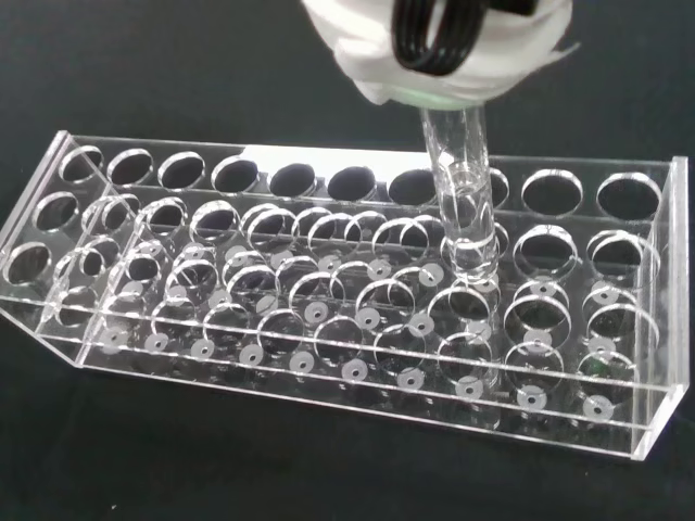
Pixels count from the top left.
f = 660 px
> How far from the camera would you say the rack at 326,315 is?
Roughly 28.7 centimeters.
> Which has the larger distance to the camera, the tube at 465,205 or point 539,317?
Point 539,317 is the farther one.
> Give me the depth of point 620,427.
Estimated at 24.9 centimeters.
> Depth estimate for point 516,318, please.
Estimated at 25.8 centimeters.
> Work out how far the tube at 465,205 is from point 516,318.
~8.1 centimeters
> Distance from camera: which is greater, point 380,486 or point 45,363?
My answer is point 45,363.
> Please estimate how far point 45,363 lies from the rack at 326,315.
I'd say 13.7 centimeters.
